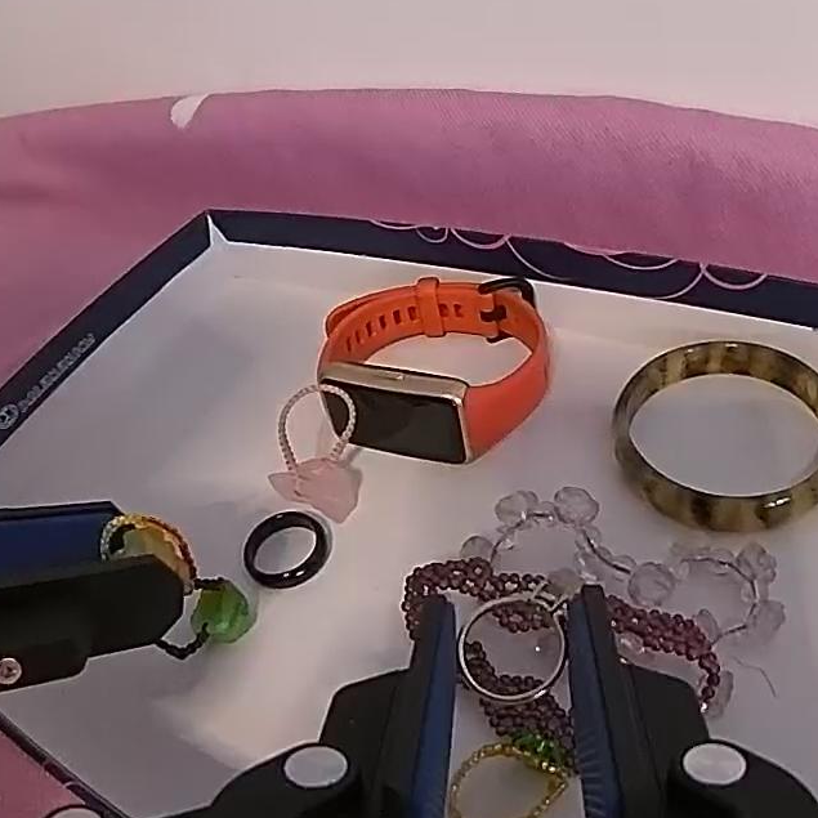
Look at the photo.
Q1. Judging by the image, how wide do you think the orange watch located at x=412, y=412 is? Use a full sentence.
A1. The real-world width of the orange watch located at x=412, y=412 is close to 6.1 centimeters.

